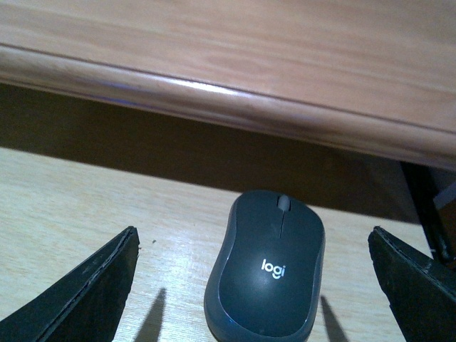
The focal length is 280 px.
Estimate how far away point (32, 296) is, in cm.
13.7
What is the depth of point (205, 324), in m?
0.14
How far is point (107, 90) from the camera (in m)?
0.14
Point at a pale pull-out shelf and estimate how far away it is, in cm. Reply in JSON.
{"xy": [65, 206], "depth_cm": 17.0}
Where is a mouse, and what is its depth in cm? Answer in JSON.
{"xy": [267, 273], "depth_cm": 13.5}
